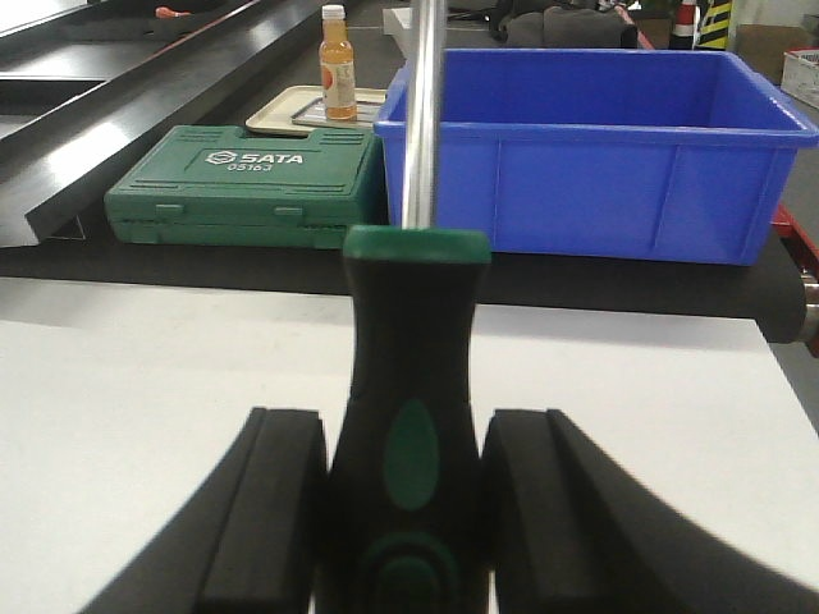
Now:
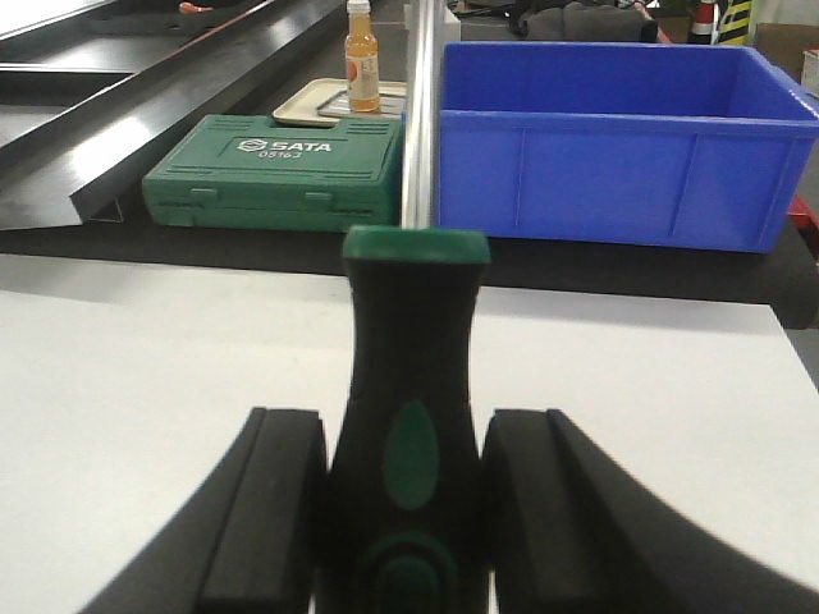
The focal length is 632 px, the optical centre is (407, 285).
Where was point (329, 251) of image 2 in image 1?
[300, 268]
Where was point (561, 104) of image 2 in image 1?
[540, 112]
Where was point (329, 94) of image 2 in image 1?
[304, 101]
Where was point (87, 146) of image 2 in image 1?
[49, 160]
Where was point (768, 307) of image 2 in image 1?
[752, 322]
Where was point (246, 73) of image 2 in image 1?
[217, 81]
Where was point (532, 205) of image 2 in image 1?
[510, 218]
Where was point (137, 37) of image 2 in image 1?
[111, 43]
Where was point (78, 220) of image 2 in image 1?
[35, 239]
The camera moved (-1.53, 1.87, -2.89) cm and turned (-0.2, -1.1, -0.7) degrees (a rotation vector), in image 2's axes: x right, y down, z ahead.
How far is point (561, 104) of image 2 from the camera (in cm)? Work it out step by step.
In image 1: (540, 112)
Lens distortion: small
With the camera's turn undone = (540, 112) rotated by (0.2, 1.1, 0.7) degrees = (555, 111)
Shift in y = 111 - 104 = 7 px, too small to triangulate
Depth by eye ≈ 103.7 cm
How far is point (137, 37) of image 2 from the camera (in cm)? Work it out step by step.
In image 1: (111, 43)
Lens distortion: small
With the camera's turn undone = (111, 43) rotated by (0.2, 1.1, 0.7) degrees = (128, 39)
Shift in x = 128 - 137 = -9 px, too small to triangulate
Depth by eye ≈ 238.7 cm
